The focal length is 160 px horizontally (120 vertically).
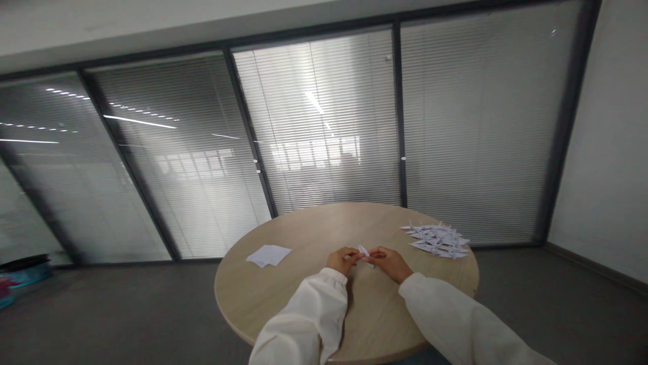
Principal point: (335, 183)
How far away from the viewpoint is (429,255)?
1.551ft

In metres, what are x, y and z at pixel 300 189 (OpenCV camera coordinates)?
(-0.378, 0.087, 1.724)

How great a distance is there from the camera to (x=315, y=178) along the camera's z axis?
5.827ft

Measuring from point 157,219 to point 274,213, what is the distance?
119.2cm

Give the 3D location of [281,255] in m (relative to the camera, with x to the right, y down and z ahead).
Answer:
(-0.182, 0.323, 0.547)

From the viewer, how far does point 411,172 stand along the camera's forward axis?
123.9cm

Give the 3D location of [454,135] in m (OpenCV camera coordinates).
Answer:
(0.867, -0.459, 1.175)

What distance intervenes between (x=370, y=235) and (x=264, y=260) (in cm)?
38.4

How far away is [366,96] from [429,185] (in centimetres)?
98.3

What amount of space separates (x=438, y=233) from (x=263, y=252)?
0.631 metres

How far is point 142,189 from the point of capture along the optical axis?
1.572 meters

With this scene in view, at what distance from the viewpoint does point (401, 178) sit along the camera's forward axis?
126.6cm

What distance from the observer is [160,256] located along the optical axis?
5.540 feet

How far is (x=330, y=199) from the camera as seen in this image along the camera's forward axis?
1816mm

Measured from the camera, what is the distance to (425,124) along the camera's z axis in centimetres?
116.8

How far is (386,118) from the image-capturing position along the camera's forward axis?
1152mm
